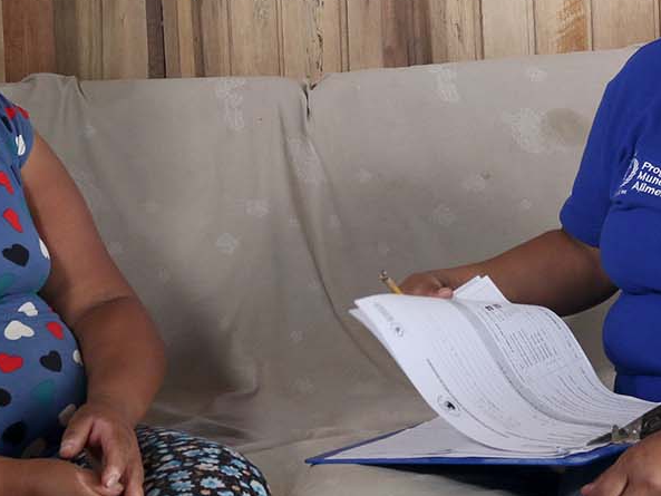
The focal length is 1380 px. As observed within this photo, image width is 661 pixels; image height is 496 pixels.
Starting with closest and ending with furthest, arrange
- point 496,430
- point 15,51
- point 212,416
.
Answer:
point 496,430 → point 212,416 → point 15,51

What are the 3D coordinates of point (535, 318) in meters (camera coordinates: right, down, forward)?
(0.22, 0.08, 1.50)

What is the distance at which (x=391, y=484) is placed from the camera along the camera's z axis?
1.46 metres

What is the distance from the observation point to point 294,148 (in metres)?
2.19

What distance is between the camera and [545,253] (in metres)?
1.70

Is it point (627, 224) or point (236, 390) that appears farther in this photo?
point (236, 390)

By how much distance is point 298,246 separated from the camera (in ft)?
7.06

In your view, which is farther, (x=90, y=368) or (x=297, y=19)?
(x=297, y=19)

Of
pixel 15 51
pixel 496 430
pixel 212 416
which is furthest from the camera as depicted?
pixel 15 51

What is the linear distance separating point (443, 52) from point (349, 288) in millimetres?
660

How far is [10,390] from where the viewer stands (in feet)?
4.66

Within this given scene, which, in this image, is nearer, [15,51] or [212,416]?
[212,416]

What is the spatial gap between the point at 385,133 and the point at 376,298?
33.6 inches

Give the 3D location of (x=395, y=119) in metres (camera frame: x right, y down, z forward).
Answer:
(0.10, -0.20, 2.17)

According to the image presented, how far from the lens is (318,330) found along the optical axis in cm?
211

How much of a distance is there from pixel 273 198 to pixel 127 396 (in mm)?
741

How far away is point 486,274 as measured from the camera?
5.38 ft

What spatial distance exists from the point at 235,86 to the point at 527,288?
74 centimetres

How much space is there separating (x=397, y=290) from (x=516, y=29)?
119cm

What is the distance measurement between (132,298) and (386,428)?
40 cm

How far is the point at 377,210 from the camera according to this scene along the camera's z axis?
214 cm

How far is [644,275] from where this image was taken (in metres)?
1.51

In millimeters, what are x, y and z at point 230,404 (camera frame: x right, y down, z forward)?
(-145, 224, 2002)
